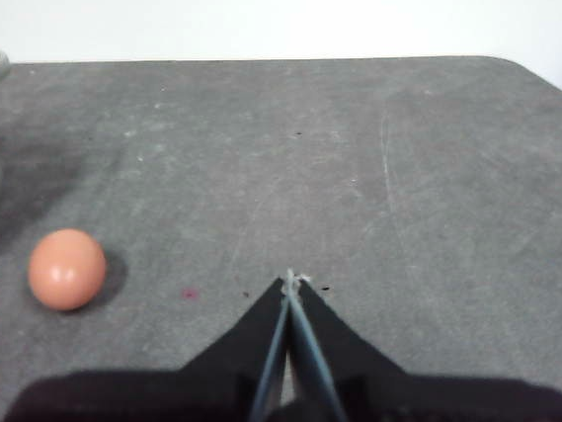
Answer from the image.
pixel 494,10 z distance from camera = 0.69 m
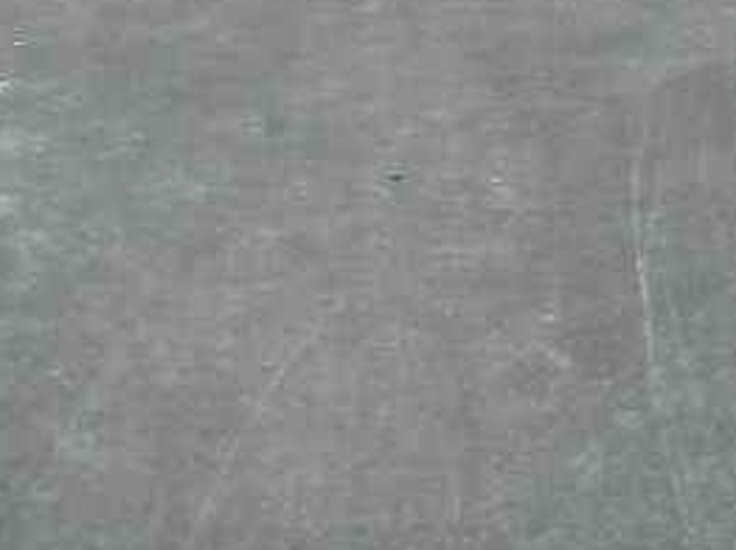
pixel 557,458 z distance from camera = 0.34 m
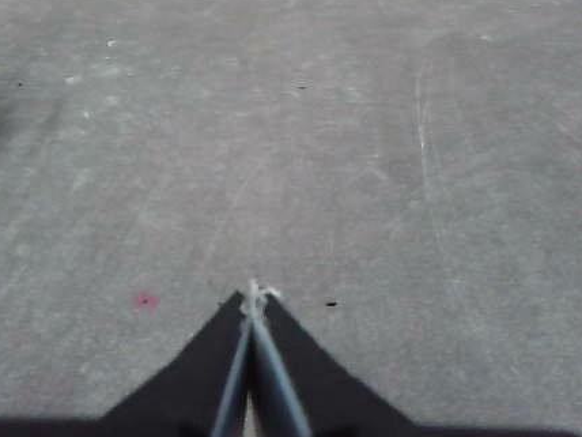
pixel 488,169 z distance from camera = 0.40 m
